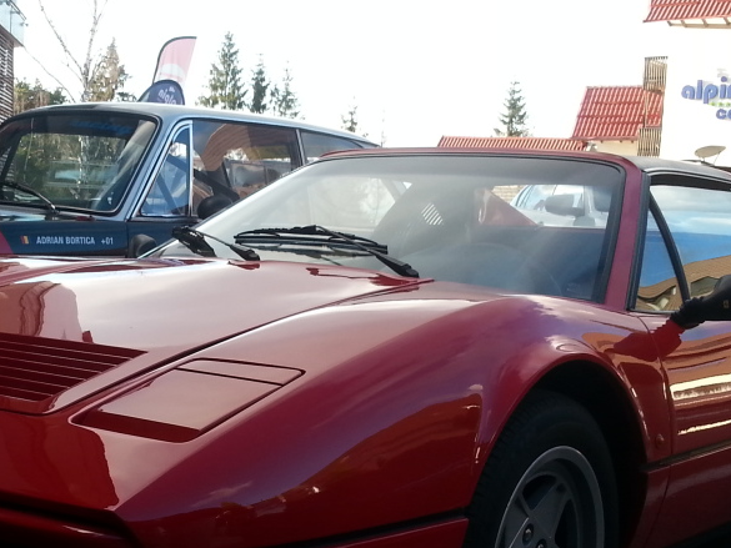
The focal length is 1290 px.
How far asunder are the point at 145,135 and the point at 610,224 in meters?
3.18

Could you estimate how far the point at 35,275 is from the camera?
3.14 m

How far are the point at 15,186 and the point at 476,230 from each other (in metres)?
3.27

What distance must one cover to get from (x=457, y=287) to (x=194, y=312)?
0.64 metres

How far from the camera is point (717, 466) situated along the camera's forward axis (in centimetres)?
332

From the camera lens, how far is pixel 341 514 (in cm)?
214

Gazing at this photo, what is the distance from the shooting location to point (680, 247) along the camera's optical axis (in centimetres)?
363

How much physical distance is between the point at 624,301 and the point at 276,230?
981 mm

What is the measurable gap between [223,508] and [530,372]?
82 cm

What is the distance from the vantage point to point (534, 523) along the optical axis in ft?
8.91

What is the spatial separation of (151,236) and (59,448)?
149 inches

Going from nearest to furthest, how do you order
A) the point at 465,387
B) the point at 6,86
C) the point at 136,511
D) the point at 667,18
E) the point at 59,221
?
1. the point at 136,511
2. the point at 465,387
3. the point at 59,221
4. the point at 6,86
5. the point at 667,18

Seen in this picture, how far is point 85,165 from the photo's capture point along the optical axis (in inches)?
236

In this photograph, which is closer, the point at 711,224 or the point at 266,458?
the point at 266,458

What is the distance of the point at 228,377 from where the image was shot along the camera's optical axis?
90.4 inches

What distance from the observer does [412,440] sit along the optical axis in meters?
2.27

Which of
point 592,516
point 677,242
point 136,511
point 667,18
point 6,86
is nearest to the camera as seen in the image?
point 136,511

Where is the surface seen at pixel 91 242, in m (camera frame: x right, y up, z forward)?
(-1.20, 0.14, 5.59)

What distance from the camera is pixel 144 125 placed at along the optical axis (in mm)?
6102

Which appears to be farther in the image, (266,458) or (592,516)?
(592,516)

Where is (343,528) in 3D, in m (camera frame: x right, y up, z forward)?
(-0.04, -0.42, 2.14)

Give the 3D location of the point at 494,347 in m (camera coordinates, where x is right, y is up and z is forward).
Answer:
(0.25, -0.14, 2.55)

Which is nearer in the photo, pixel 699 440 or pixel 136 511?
pixel 136 511
